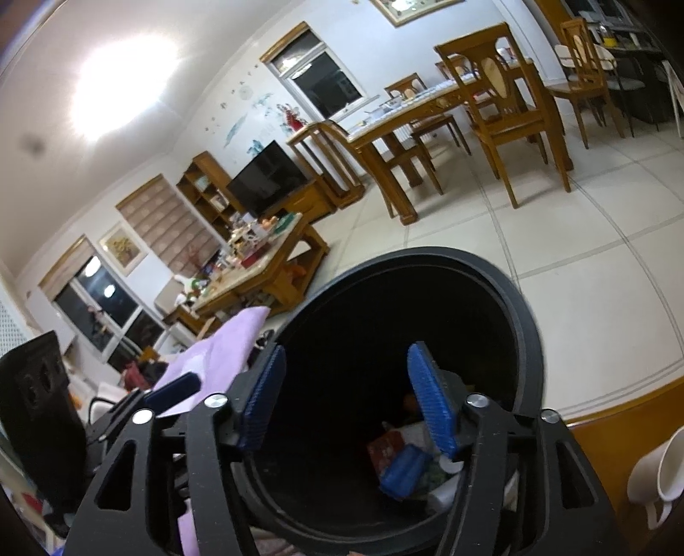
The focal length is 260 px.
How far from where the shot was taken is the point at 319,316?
338 millimetres

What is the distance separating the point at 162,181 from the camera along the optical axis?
3878 millimetres

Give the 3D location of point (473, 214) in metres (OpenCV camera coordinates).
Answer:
(0.910, -0.495, 1.632)

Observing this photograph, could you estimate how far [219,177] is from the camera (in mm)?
4006

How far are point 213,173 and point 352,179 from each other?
2.480 m

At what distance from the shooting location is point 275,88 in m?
2.978

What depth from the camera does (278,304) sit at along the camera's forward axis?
222.8cm

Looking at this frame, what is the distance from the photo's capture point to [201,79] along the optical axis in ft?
8.723

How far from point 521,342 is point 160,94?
4.225m

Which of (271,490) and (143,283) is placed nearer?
(271,490)

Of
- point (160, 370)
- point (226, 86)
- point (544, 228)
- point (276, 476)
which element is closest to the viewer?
point (276, 476)

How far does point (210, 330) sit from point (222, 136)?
390.9 cm

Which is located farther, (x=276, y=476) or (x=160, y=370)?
(x=160, y=370)

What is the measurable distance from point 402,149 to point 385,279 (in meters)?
2.531

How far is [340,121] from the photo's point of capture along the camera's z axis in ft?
10.586

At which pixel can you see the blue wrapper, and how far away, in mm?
[404, 470], 311 mm

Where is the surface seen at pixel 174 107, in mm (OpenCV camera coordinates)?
(-2644, -2805, 2823)

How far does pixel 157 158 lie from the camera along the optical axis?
3.807 meters
